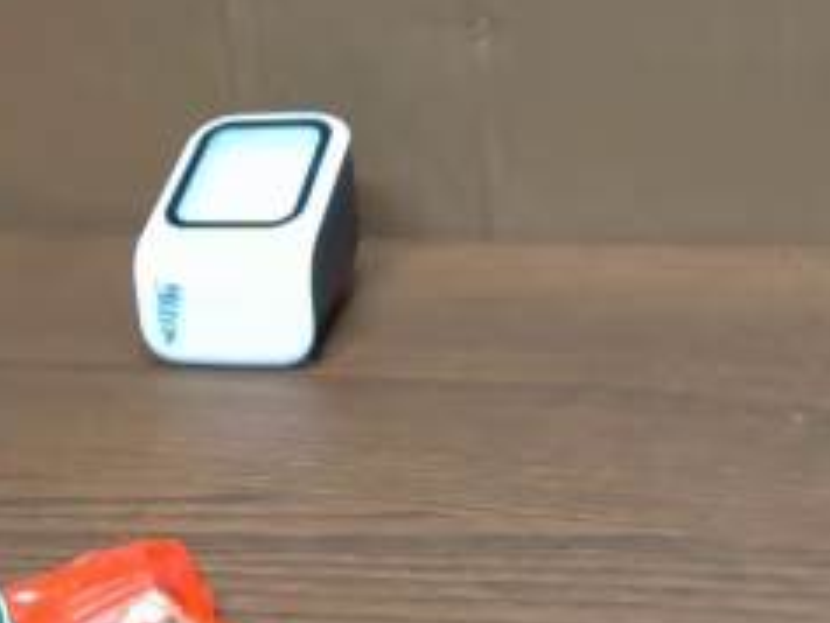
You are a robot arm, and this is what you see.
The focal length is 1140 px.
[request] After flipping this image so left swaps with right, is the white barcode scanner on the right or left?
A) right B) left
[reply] A
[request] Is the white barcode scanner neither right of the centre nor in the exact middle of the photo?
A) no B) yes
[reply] B
